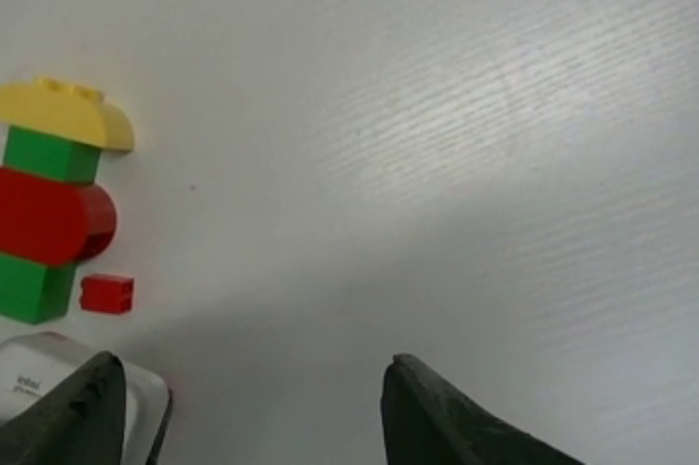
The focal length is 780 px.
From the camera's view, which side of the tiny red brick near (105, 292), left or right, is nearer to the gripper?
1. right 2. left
1
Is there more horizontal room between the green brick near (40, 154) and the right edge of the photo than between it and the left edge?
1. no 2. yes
2
